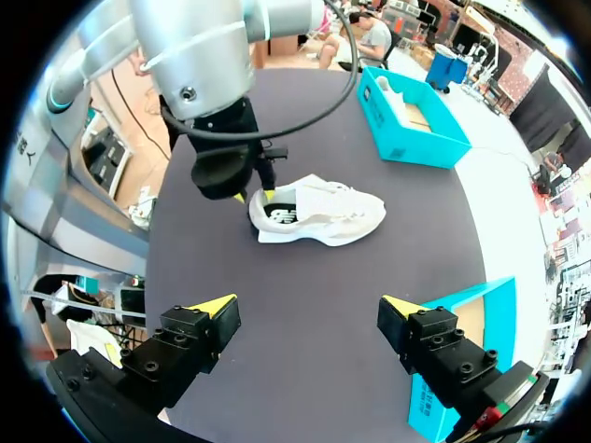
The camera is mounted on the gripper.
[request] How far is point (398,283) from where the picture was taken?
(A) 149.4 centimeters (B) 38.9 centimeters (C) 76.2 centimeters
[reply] (B)
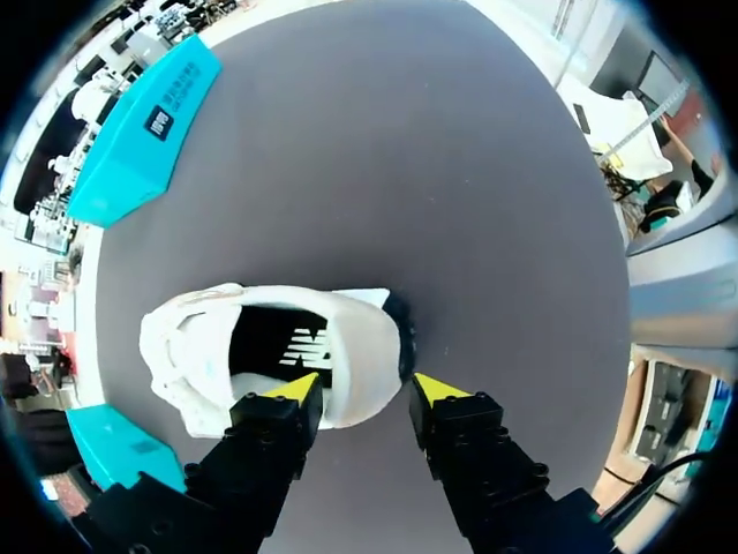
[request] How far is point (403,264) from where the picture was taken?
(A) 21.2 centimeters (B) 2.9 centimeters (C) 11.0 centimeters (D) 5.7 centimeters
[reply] (A)
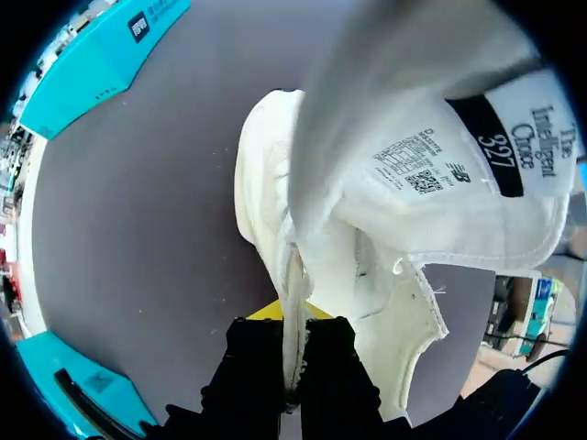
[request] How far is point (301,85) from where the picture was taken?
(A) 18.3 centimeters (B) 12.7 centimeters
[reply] (A)
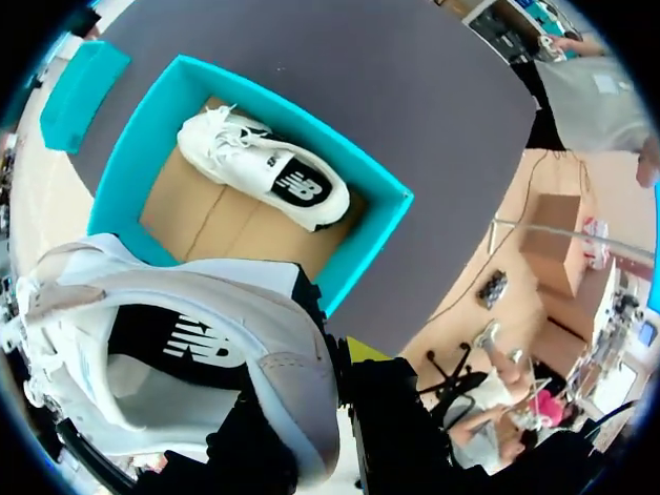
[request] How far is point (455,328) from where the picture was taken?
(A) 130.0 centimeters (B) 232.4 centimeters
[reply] (A)
